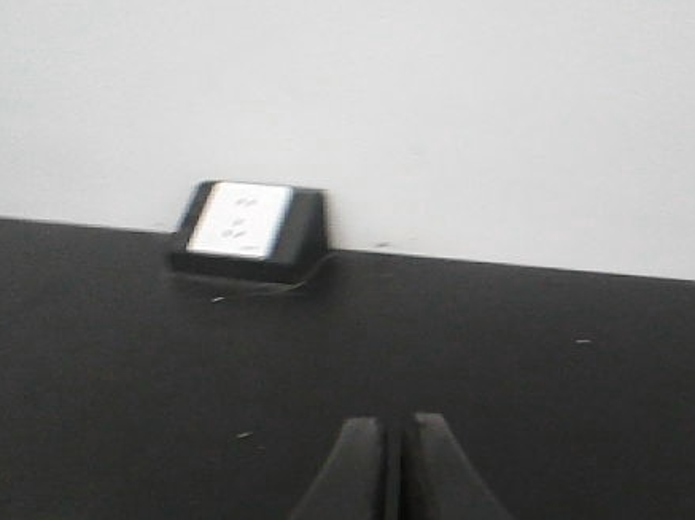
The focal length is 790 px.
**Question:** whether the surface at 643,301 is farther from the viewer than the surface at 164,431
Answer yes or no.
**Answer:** yes

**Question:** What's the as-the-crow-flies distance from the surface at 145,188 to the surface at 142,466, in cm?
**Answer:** About 43.3cm.

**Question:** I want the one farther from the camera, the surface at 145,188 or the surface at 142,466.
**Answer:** I'd go with the surface at 145,188.

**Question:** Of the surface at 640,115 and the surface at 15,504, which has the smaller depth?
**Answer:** The surface at 15,504 is nearer the lens.

